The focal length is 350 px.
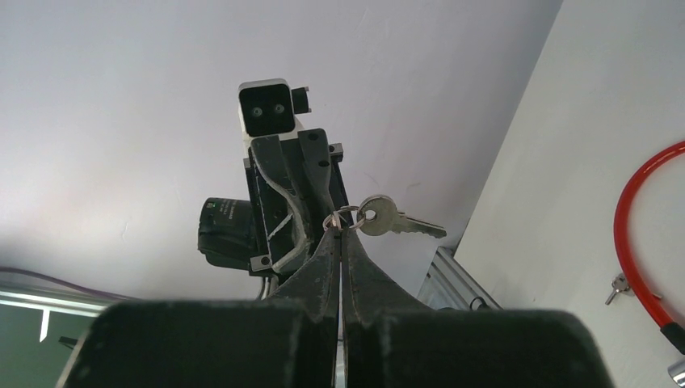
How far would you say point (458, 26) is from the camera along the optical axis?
670mm

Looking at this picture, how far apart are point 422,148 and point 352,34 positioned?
0.870 feet

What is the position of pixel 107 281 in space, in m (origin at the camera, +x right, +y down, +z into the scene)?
(-0.492, 0.181, 0.714)

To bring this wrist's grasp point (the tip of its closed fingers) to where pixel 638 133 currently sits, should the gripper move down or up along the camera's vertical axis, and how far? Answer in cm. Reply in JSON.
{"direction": "up", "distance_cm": 9.3}

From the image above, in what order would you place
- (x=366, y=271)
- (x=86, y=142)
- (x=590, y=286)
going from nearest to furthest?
1. (x=366, y=271)
2. (x=590, y=286)
3. (x=86, y=142)

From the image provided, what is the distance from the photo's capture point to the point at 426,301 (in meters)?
0.807

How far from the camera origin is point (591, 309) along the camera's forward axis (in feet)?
1.413

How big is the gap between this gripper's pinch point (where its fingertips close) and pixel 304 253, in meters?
0.054

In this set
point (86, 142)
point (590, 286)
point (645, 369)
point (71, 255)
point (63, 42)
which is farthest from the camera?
point (71, 255)

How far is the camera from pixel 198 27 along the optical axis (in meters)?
0.601

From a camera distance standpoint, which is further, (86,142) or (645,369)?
(86,142)

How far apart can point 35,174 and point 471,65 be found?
0.852m

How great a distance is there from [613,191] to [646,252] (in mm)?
90

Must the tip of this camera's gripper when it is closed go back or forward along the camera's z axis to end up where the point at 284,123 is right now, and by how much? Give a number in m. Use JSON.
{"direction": "forward", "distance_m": 0.147}

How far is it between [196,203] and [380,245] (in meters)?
0.400

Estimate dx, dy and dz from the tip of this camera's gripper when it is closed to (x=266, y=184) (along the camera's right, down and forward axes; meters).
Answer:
(-0.056, -0.024, 0.103)

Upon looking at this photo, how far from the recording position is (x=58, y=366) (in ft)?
2.330

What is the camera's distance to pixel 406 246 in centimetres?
80.4

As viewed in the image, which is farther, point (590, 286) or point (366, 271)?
point (590, 286)

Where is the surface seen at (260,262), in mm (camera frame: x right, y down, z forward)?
(-60, 48, 244)

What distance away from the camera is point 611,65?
495mm

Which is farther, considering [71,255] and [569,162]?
[71,255]

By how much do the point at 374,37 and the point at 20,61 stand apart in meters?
0.604

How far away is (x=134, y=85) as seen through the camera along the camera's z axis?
61.2 cm

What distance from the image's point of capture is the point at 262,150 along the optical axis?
0.819ft

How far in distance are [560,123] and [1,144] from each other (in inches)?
37.51

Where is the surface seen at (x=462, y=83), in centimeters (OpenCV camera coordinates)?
(23.8, -22.4, 70.5)
